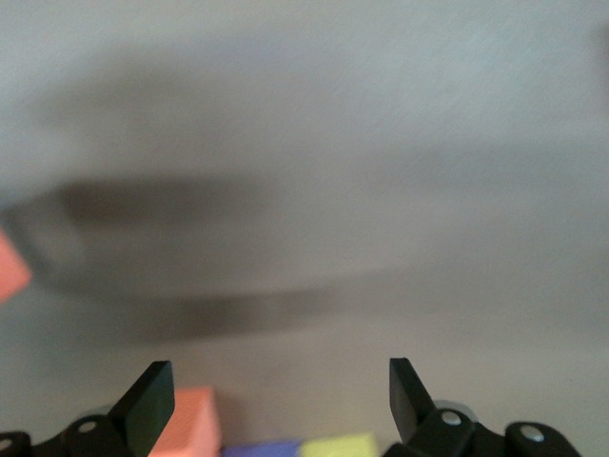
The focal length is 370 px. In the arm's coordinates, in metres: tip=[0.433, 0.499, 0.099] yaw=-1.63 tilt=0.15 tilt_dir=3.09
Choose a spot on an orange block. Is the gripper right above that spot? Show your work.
Orange block: pixel (191, 433)
Going straight down, the gripper lands at: (289, 278)
Error right in the picture ≈ -0.067 m
Error up in the picture ≈ -0.093 m
Picture right, in the arm's axes = (cos(yaw), sin(yaw)) = (cos(-1.63), sin(-1.63)) = (-0.059, -0.998)
Picture up, in the arm's axes = (-sin(yaw), cos(yaw)) = (0.998, -0.059)
Move = error right × picture right + error up × picture up = -0.067 × (-0.059, -0.998) + (-0.093) × (0.998, -0.059) = (-0.089, 0.072) m
Target = tip + move = (0.433, 0.499) + (-0.089, 0.072) = (0.344, 0.571) m
Distance to move = √((-0.089)² + 0.072²) = 0.114 m
Lined up (within 0.02 m)? 0.114 ≥ 0.02, so no
